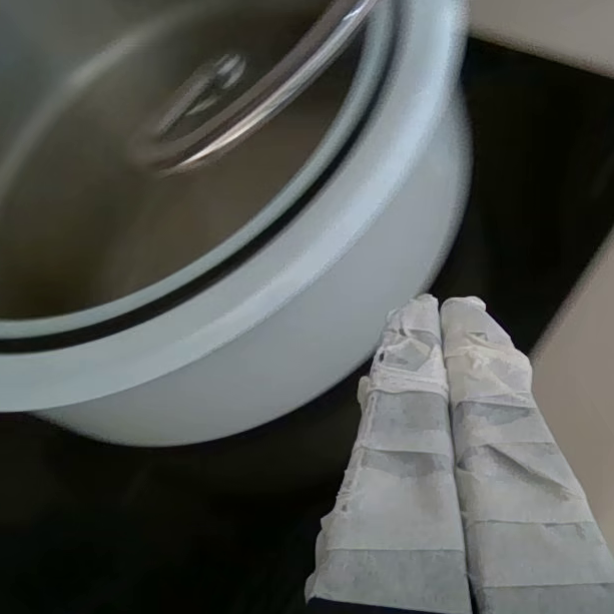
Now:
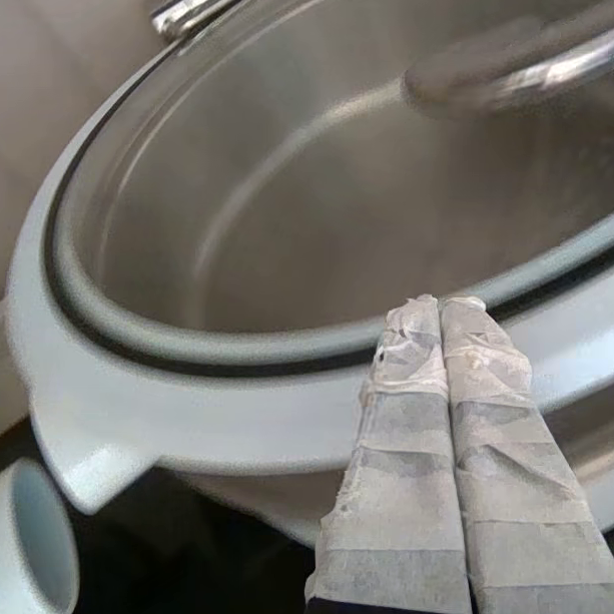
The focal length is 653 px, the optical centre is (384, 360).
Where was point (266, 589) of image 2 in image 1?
[111, 498]
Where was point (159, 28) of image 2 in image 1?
out of view
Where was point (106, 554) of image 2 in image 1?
out of view
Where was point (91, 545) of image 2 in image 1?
out of view
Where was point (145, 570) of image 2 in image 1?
out of view
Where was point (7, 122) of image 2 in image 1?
out of view
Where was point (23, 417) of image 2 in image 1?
out of view
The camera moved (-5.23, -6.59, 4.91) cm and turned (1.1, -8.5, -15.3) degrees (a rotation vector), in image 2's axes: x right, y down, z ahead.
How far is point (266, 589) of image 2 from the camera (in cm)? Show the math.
Same point in image 1: (111, 498)
Lens distortion: small
Without the rotation = (111, 498) rotated by (-1.1, 8.5, 15.3) degrees = (191, 443)
Parallax in y = 443 − 589 = -146 px
Pixels from centre = 443 − 360 = 83 px
Depth = (focal length × move down − pixels from centre × move ahead) ÷ parallax = (653 × (-6.59) − 83 × 4.91) ÷ (-146) = (-4303.27 − 407.53) ÷ (-146) = -4710.8 ÷ (-146) = 32.3 cm
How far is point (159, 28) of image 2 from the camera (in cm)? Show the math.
Same point in image 1: out of view, so can't triangulate
Depth by eye ≈ 39.8 cm
